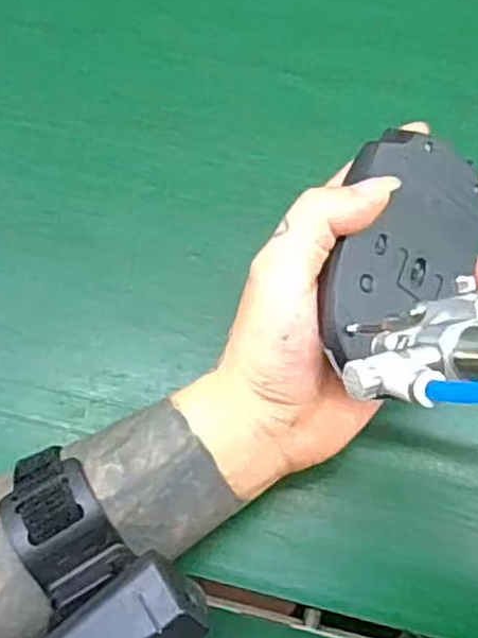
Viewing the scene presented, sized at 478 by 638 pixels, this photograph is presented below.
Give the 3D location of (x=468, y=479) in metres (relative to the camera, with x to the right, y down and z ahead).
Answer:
(0.110, 0.077, 0.362)

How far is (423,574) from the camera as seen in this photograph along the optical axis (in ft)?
1.15

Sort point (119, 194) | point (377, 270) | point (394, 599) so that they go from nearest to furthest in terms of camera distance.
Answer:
point (377, 270)
point (394, 599)
point (119, 194)

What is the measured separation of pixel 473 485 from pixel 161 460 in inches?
6.14

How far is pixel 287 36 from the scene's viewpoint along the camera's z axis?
442 mm

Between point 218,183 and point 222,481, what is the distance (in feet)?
0.58

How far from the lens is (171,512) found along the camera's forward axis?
30.2 centimetres

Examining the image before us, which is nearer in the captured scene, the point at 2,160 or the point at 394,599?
the point at 394,599

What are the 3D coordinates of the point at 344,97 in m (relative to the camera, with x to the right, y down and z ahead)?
(0.058, -0.121, 0.429)

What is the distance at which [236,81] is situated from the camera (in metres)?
0.44

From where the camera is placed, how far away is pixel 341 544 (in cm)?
35.6

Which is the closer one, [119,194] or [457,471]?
[457,471]

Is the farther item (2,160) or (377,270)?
(2,160)

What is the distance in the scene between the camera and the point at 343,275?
293mm

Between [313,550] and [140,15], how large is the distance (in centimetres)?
31.6

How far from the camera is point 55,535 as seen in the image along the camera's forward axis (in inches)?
11.27

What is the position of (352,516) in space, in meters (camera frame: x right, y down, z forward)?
(0.054, 0.094, 0.360)

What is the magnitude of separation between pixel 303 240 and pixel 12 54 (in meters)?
0.26

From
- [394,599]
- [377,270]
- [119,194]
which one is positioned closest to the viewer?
[377,270]

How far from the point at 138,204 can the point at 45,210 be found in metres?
0.05

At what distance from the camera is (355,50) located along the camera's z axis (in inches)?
17.26

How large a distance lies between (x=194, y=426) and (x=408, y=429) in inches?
4.78

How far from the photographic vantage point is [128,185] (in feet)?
1.38
